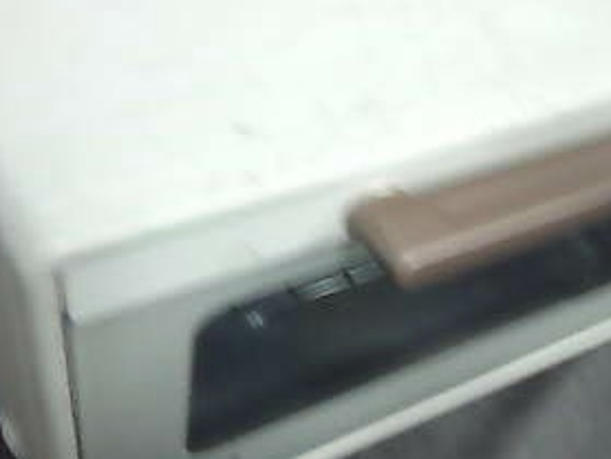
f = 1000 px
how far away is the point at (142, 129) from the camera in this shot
That's 258 millimeters.
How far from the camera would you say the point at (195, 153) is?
Depth: 255 millimeters.
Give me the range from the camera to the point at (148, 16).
Estimated at 286 millimeters.
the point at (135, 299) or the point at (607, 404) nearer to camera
The point at (135, 299) sits closer.
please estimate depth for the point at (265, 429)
Depth: 361 millimeters.
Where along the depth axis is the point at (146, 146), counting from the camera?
254 millimeters from the camera.
